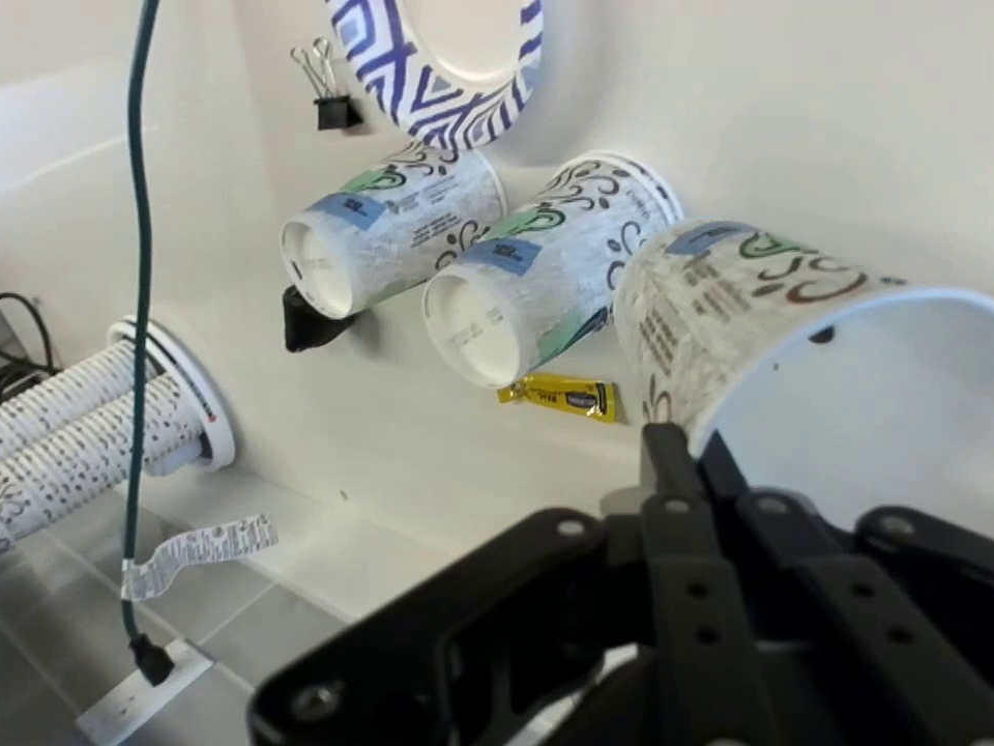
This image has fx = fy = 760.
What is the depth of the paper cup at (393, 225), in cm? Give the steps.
True size: about 13.9 cm
Edges: (295, 285), (492, 167)
Apparent size = sqrt((492 - 295)^2 + (285 - 167)^2) = 230 px
Depth = focal length * true size / apparent size = 760 * 13.9 / 230 = 45.9 cm
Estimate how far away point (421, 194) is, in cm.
44.5
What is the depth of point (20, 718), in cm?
88.7
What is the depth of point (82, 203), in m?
0.950
